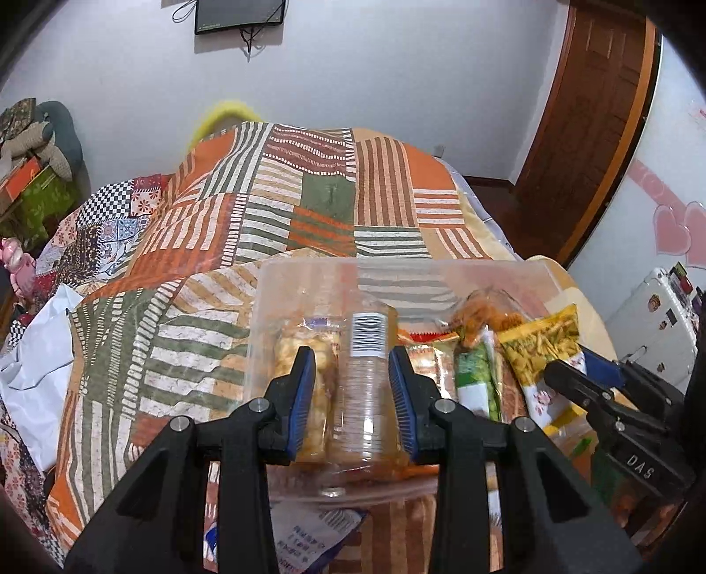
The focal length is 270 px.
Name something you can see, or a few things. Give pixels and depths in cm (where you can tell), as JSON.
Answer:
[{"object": "white cloth", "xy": [35, 371]}, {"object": "green pea bag", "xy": [475, 375], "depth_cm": 14.8}, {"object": "clear plastic bin", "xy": [309, 274]}, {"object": "wooden door", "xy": [587, 111]}, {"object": "bedspread", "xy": [274, 208], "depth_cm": 40.9}, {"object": "blue-and-white packet", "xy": [305, 539]}]

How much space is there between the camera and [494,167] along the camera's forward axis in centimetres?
183.5

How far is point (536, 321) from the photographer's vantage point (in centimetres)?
15.7

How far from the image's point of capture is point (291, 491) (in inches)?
4.09

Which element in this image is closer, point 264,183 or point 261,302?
point 261,302

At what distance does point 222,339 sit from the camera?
214mm

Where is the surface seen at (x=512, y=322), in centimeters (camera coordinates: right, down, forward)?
(12.8, 3.0, 19.0)

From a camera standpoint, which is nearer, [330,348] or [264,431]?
[264,431]

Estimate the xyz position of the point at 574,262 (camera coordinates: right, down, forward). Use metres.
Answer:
(1.120, -0.117, 1.037)

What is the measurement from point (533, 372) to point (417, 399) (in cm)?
11.9

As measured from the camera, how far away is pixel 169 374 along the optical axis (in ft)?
0.596

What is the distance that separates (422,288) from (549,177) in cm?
210.8

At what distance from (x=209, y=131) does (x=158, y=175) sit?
62.8 cm

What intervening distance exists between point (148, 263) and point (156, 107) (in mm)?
1164

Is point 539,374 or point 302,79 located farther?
point 302,79

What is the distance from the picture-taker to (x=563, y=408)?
12.6cm

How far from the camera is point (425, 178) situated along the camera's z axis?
0.547 m

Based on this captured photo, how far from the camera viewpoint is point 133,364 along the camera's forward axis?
0.556ft
